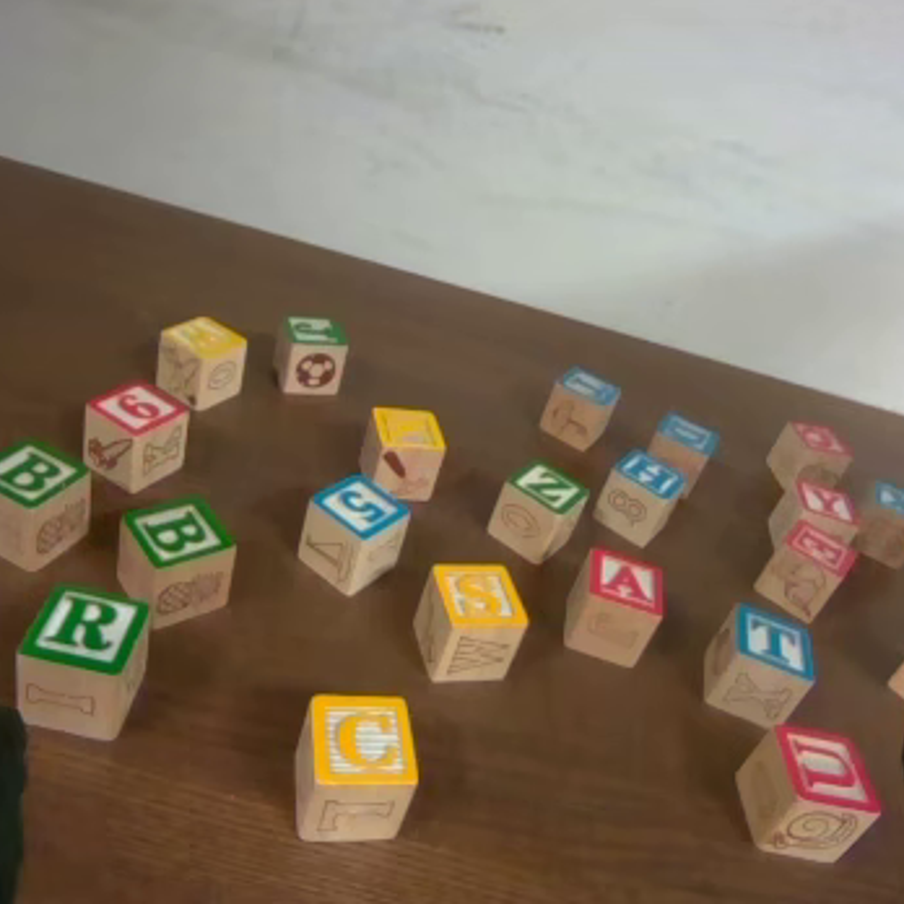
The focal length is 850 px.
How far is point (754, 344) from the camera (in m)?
0.613
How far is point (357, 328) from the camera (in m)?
0.520
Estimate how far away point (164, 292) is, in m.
0.495
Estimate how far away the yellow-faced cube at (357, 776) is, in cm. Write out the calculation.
Real size ≈ 4.1 cm
Opposite edges: (357, 697), (357, 840)
Apparent size = 840 - 697 = 143 px
Distance = focal length × real size / apparent size = 850 × 4.1 / 143 = 24.4 cm
